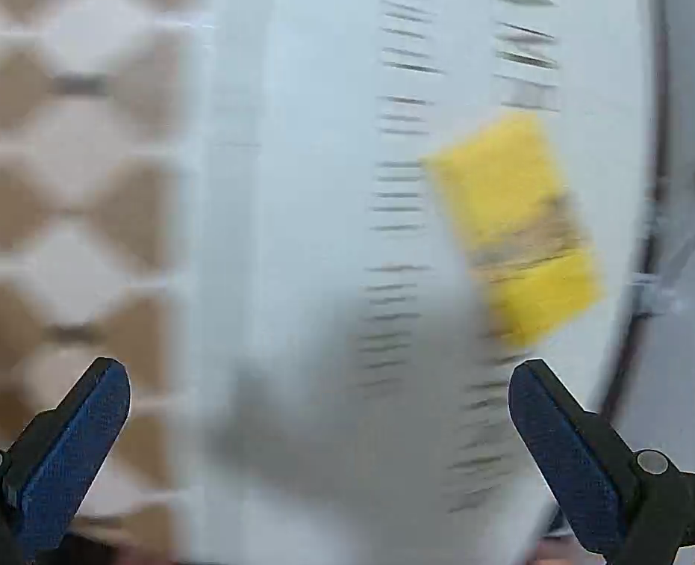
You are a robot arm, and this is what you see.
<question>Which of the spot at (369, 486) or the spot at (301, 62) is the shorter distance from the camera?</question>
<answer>spot at (301, 62)</answer>
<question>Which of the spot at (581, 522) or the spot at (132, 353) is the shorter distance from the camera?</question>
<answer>spot at (581, 522)</answer>
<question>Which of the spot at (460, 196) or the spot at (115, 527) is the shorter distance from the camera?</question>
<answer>spot at (460, 196)</answer>
